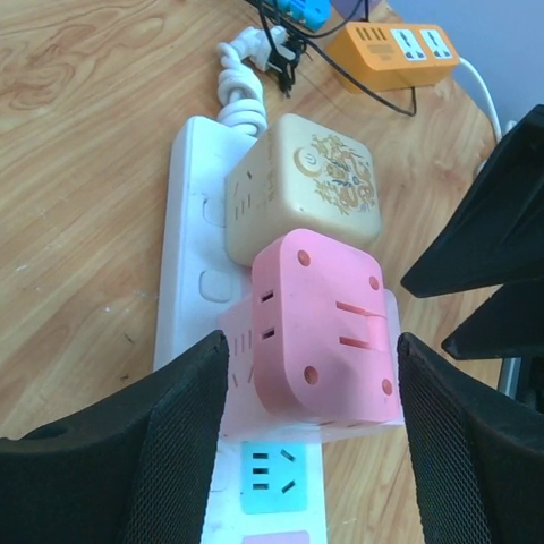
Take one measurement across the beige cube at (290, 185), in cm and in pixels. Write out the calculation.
Physical size ≈ 7.5 cm
Edge pixels: (225, 196), (373, 173)
Size in pixels = sqrt((373 - 225)^2 + (196 - 173)^2) = 150 px
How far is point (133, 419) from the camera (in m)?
0.080
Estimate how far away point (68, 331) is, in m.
0.218
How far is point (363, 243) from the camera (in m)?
0.229
